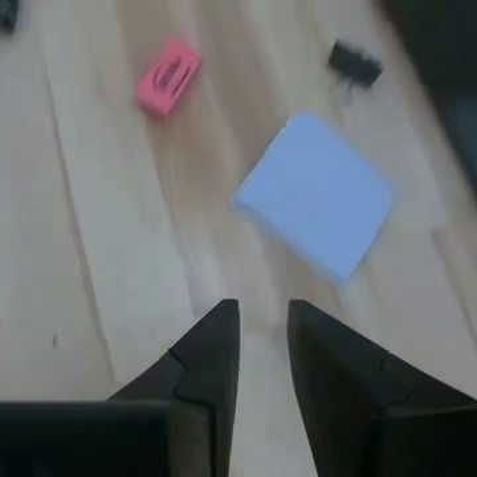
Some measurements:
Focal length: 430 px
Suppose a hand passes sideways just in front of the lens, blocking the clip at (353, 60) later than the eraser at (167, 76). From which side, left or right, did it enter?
left
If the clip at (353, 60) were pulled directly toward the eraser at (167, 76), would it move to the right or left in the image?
left
